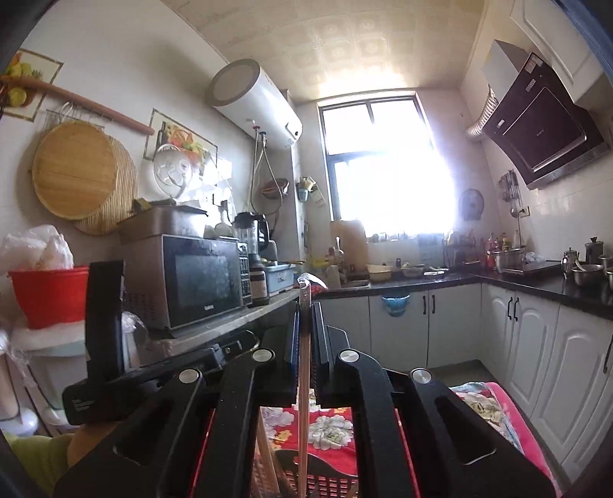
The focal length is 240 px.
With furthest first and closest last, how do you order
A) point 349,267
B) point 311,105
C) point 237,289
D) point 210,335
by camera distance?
point 311,105
point 349,267
point 237,289
point 210,335

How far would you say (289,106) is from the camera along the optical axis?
1598 mm

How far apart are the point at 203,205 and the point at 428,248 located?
1817mm

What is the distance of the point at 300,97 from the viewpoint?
85.40 inches

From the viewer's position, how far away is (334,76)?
6.011 feet

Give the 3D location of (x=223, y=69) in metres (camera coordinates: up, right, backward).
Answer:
(1.240, -0.551, -1.175)

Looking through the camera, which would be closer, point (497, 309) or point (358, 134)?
point (497, 309)

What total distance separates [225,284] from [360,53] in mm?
2138

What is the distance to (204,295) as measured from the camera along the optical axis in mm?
699

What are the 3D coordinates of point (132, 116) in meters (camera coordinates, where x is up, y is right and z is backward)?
(0.615, -0.782, -0.715)

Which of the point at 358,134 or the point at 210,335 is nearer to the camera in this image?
the point at 210,335

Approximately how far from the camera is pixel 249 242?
1.086 meters

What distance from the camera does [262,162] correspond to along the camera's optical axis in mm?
1779

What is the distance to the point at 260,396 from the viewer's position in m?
0.065

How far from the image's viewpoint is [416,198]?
1999 millimetres

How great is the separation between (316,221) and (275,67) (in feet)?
5.087

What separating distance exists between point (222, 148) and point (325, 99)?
4.889ft

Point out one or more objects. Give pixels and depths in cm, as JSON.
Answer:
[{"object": "microwave", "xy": [199, 279], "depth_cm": 68.2}]
